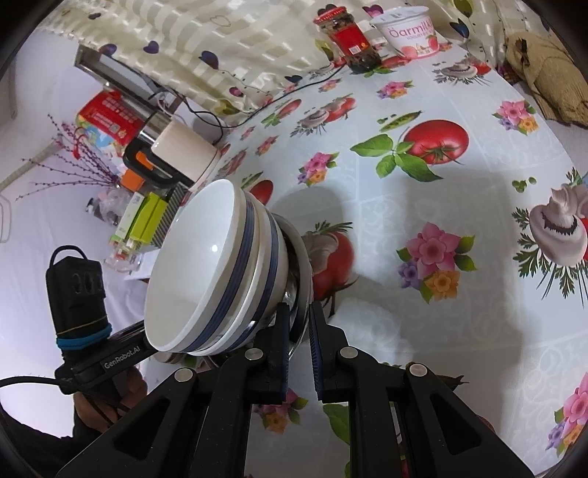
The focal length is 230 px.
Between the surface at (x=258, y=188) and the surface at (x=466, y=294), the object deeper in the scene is the surface at (x=258, y=188).
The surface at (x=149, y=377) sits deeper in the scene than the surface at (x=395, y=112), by thirteen centimetres.
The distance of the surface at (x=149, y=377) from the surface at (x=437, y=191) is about fifty-five centimetres.
